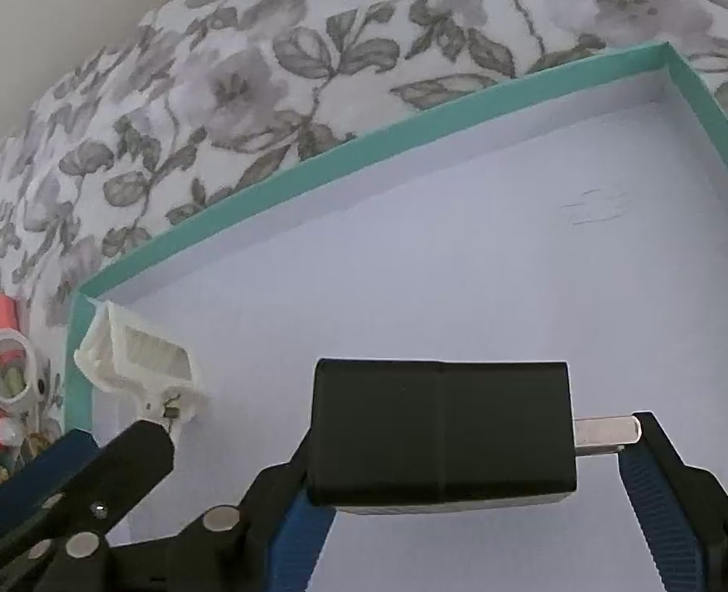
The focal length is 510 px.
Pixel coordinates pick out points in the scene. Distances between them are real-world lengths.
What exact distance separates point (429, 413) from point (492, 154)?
123 mm

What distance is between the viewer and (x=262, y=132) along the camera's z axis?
0.825 ft

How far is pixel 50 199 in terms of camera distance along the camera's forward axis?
34.2 cm

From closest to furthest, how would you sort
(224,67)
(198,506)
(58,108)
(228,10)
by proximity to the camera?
(198,506)
(224,67)
(228,10)
(58,108)

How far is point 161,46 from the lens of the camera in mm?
356

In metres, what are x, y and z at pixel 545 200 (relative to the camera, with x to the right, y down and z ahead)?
(0.062, -0.033, 0.167)

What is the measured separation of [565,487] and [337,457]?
4.1cm

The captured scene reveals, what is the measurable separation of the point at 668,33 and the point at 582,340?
0.470ft

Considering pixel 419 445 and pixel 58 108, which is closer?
pixel 419 445

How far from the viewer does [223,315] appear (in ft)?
0.71

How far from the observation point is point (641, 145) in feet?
0.51

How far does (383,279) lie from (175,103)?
0.649 ft

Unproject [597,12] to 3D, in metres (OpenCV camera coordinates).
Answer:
(0.099, -0.131, 0.187)

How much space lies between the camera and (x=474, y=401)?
91 millimetres

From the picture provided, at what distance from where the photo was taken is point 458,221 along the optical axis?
180mm

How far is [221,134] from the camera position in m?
0.27

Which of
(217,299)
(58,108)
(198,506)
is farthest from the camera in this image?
(58,108)

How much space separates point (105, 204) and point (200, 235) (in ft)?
0.46

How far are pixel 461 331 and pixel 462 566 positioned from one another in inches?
3.04

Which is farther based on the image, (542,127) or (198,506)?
(198,506)

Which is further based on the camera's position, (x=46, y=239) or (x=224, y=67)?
(x=46, y=239)

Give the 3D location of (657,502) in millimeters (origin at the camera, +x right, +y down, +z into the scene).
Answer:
(52, 40, 78)

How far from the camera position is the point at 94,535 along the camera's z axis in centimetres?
7.7
